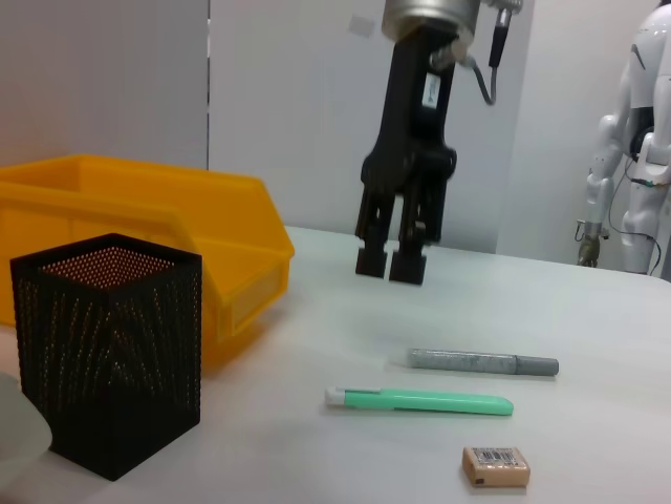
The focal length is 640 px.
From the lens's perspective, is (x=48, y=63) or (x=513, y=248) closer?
(x=48, y=63)

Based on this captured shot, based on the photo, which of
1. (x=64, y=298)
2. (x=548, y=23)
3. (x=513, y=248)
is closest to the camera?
(x=64, y=298)

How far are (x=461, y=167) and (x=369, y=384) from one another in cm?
43.8

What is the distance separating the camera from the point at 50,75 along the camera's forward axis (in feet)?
1.815

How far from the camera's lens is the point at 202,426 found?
0.397 metres

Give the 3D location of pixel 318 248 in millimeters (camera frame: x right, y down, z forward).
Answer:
(-13, -7, 786)

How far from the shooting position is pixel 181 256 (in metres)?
0.371

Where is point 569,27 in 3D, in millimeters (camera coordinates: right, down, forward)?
(871, -817, 2328)

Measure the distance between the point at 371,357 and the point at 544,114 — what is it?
7.163ft

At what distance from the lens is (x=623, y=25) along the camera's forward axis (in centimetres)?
227.7

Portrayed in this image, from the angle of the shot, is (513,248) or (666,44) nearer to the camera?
(666,44)

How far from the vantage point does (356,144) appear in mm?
837

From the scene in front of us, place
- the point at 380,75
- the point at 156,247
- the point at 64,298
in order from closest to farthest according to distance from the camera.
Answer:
the point at 64,298 < the point at 156,247 < the point at 380,75

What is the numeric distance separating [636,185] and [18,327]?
1766mm

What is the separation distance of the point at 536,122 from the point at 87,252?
2340mm

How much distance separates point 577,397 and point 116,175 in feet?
1.396

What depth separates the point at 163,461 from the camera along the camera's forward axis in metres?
0.361

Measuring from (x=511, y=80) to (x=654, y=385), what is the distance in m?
0.424

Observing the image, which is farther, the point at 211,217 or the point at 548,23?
the point at 548,23

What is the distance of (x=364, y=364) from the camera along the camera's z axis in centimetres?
49.3

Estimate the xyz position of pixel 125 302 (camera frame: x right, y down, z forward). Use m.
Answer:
(-0.100, 0.024, 0.317)

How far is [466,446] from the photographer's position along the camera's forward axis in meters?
0.396

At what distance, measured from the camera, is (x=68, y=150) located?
0.589 m
